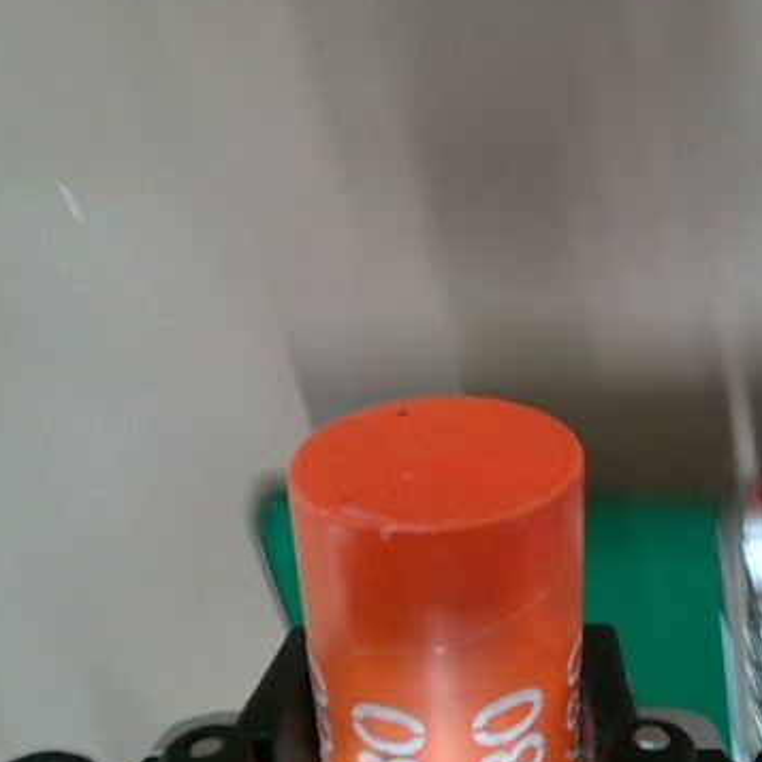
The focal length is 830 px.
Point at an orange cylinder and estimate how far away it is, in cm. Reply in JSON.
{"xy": [436, 506], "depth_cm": 10.5}
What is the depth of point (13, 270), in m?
0.355
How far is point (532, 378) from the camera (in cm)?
29.4
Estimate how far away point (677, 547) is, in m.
0.226
